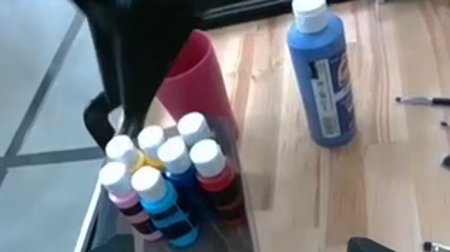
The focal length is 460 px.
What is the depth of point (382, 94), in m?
0.51
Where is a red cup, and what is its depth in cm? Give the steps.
Pixel: (191, 91)
Edges: (161, 101), (223, 82)
Span in pixels = √((223 - 161)² + (101 - 82)²) = 65 px
Physical span ≈ 6.6 cm
Depth = focal length · physical span / span in pixels = 460 · 6.6 / 65 = 46.7 cm
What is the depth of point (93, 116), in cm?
62.3
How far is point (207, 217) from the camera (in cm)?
47.0
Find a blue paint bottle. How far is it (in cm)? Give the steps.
Pixel: (173, 212)
Edges: (151, 216), (182, 195)
Span in pixels = √((182 - 151)² + (216 - 195)²) = 37 px
Physical span ≈ 3.5 cm
Depth = focal length · physical span / span in pixels = 460 · 3.5 / 37 = 43.5 cm
